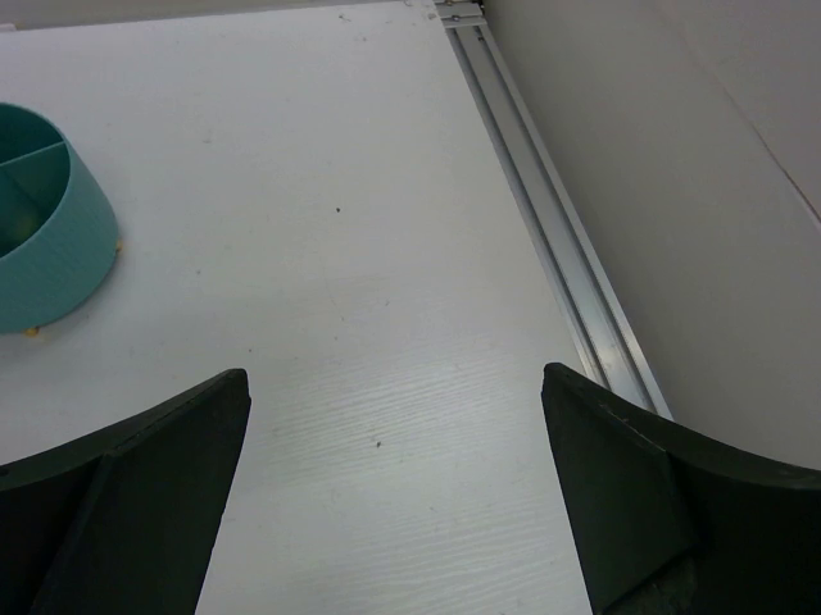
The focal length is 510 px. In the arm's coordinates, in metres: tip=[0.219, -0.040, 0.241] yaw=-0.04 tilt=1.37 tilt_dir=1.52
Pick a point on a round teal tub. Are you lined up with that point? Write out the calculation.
Round teal tub: pixel (58, 223)
Spot straight below the gripper: (385, 494)
Gap right in the picture ~ -0.215 m
Gap up in the picture ~ 0.150 m
Picture right, in the arm's axes = (cos(yaw), sin(yaw)) = (cos(-0.04), sin(-0.04)) = (0.999, -0.040)
Picture up, in the arm's axes = (-sin(yaw), cos(yaw)) = (0.040, 0.999)
Move = gap right * picture right + gap up * picture up = -0.215 * (0.999, -0.040) + 0.150 * (0.040, 0.999) = (-0.209, 0.158) m
New position = tip + move = (0.219, -0.040) + (-0.209, 0.158) = (0.010, 0.118) m
Length of the move = sqrt((-0.209)**2 + 0.158**2) = 0.262 m
Lined up (within 0.02 m)? 0.262 >= 0.02, so no
